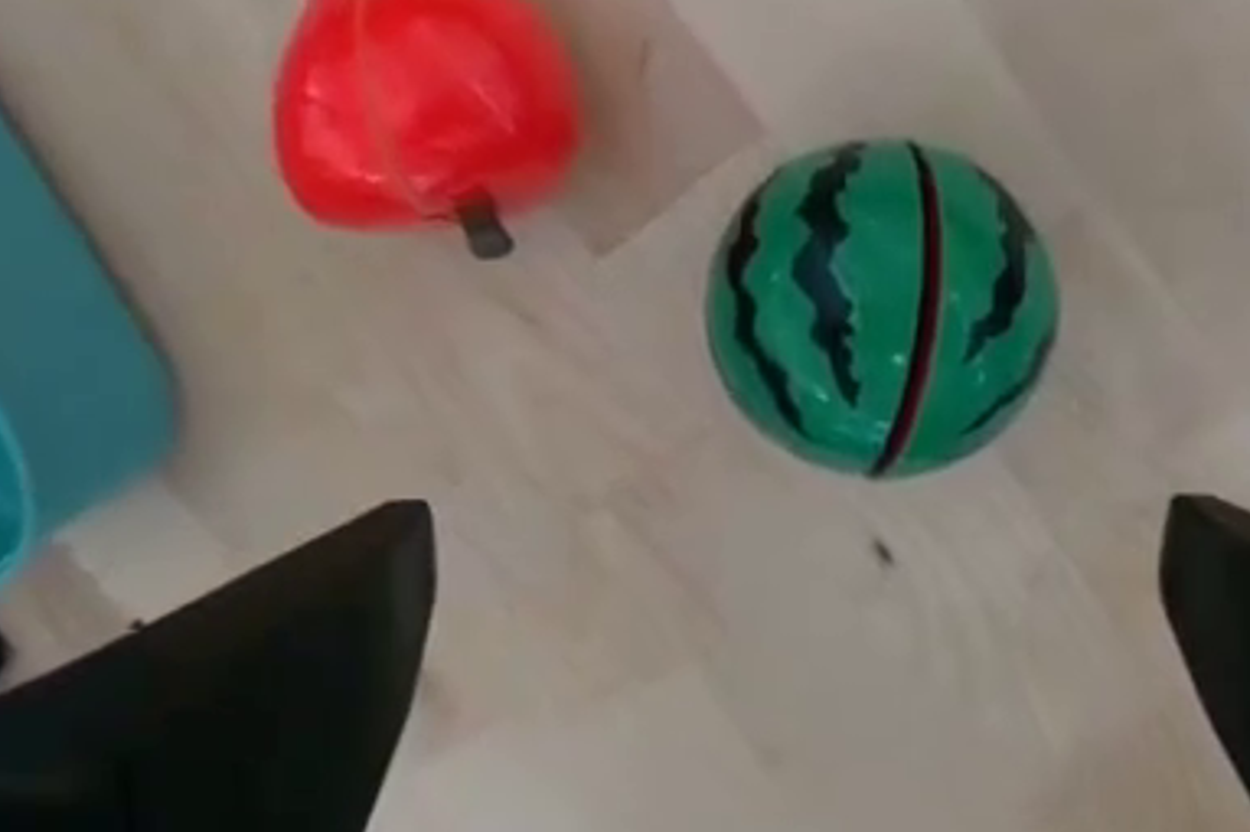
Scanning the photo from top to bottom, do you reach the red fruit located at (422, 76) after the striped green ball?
no

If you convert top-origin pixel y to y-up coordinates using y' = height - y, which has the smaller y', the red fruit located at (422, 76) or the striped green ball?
the striped green ball

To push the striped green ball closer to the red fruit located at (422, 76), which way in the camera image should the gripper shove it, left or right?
left

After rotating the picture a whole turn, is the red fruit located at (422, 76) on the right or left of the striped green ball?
left

